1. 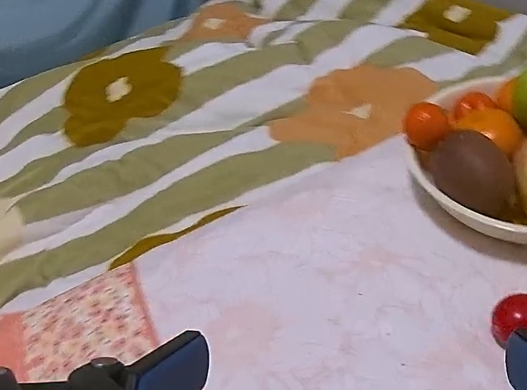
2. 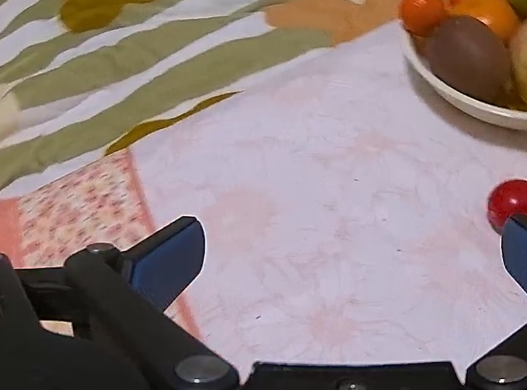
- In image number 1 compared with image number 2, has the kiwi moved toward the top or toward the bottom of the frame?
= toward the bottom
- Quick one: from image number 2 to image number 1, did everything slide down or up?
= down
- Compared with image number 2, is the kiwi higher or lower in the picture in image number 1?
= lower
